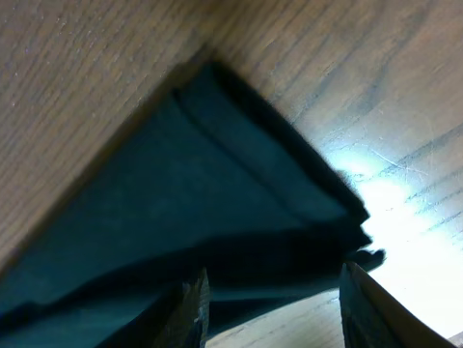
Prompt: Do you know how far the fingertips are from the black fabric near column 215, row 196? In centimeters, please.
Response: 9.1 cm.

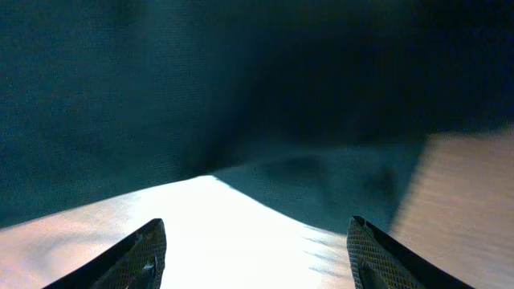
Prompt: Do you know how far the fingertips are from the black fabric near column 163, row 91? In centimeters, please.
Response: 9.8 cm.

